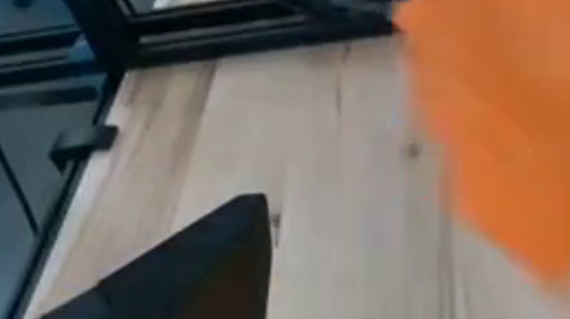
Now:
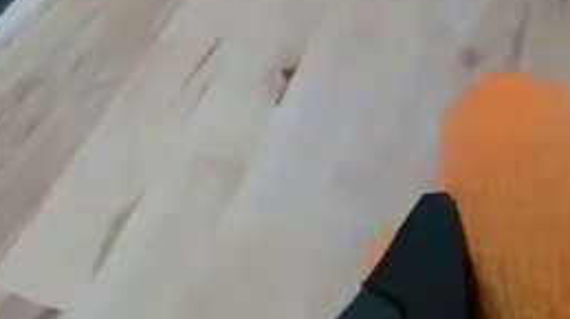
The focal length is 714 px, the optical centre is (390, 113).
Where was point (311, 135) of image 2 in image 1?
[308, 259]
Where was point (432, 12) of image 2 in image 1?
[371, 126]
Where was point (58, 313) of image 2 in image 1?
out of view
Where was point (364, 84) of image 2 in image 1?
[336, 204]
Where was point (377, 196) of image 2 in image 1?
[372, 287]
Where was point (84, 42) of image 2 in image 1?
[115, 257]
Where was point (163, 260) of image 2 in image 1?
out of view
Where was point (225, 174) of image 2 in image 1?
hidden
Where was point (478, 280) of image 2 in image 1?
on the gripper
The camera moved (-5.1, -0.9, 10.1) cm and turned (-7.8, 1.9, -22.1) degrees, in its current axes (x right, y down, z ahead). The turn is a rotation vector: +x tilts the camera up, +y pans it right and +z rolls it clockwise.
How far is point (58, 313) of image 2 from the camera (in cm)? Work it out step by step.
In image 1: out of view, so can't triangulate
Depth ≈ 32.1 cm
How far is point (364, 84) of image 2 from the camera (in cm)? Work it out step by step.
In image 1: (336, 204)
Lens distortion: small
Corrected for the turn = (336, 204) rotated by (7.8, -1.9, 22.1) degrees = (301, 77)
Disparity in x = 301 − 364 = -63 px
Pixels from centre = 301 − 390 = -89 px
Depth = (focal length × move right − pixels from centre × move ahead) / disparity = (714 × (-5.1) − (-89) × 10.1) / (-63) = (-3641.4 − (-898.9)) / (-63) = -2742.5 / (-63) = 43.5 cm
